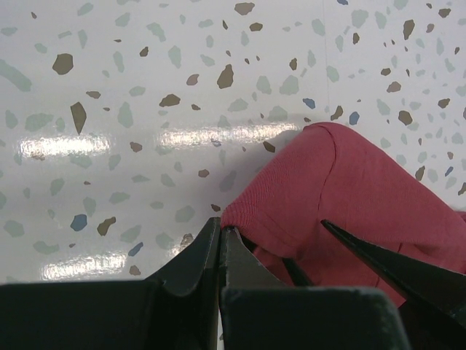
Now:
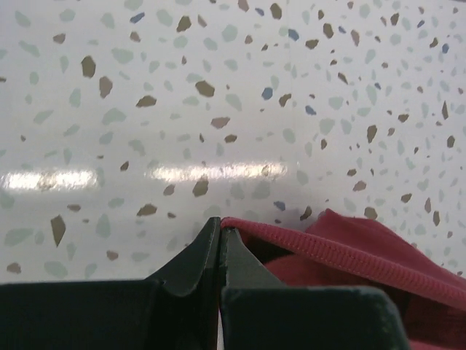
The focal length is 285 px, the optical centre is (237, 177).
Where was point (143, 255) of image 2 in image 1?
[168, 148]
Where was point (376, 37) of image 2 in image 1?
out of view
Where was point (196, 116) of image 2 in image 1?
[219, 0]
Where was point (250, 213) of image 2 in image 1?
[278, 109]
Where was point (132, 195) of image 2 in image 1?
[153, 83]
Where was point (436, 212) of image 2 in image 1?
out of view
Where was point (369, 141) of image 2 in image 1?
[405, 38]
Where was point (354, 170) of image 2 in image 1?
[388, 70]
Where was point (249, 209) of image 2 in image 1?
[277, 105]
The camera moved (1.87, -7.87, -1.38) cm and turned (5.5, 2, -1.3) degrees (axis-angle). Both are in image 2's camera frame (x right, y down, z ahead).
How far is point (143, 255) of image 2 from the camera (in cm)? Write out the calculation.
Same point in image 1: (168, 148)
Lens distortion: small
Corrected for the turn = (168, 148) rotated by (-5.5, -2, 1.3) degrees = (158, 174)
Disparity in y = 174 − 255 = -81 px
Pixels from centre = 174 − 177 = -3 px
Depth = (focal length × move down − pixels from centre × move ahead) ÷ disparity = (285 × (-7.87) − (-3) × (-1.38)) ÷ (-81) = (-2242.95 − 4.14) ÷ (-81) = -2247.09 ÷ (-81) = 27.7 cm
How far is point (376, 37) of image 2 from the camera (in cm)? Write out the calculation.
Same point in image 1: out of view, so can't triangulate
Depth ≈ 36.9 cm
